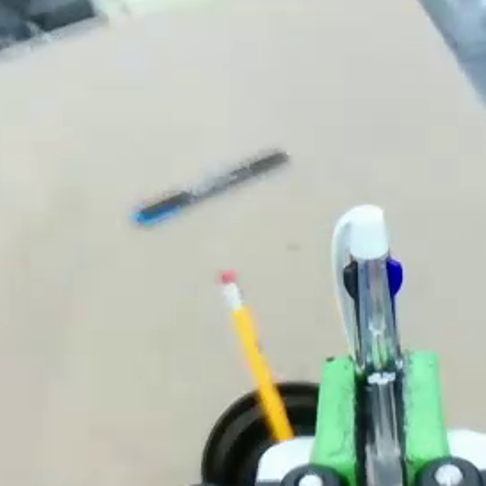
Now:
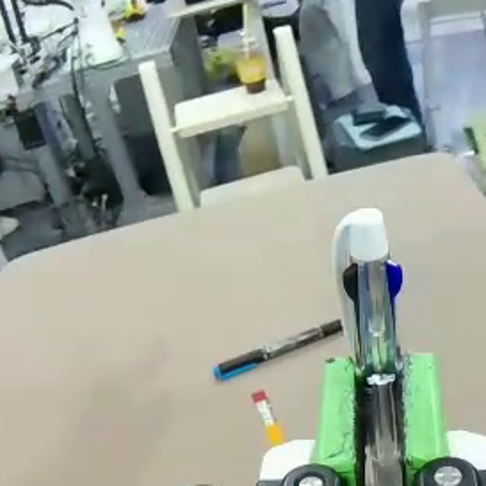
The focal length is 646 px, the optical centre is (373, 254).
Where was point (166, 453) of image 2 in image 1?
[93, 319]
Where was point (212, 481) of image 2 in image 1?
[144, 352]
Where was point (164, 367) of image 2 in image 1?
[84, 215]
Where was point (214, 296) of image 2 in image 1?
[133, 126]
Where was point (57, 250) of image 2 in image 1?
out of view
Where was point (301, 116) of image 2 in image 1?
out of view
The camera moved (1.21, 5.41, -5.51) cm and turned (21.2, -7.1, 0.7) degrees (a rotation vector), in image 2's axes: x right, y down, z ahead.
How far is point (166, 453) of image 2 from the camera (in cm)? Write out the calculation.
Match in image 1: (93, 319)
Lens distortion: too large to triangulate
Depth by eye ≈ 46.4 cm
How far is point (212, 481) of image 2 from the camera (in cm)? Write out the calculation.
Match in image 1: (144, 352)
Lens distortion: too large to triangulate
Depth by eye ≈ 43.7 cm
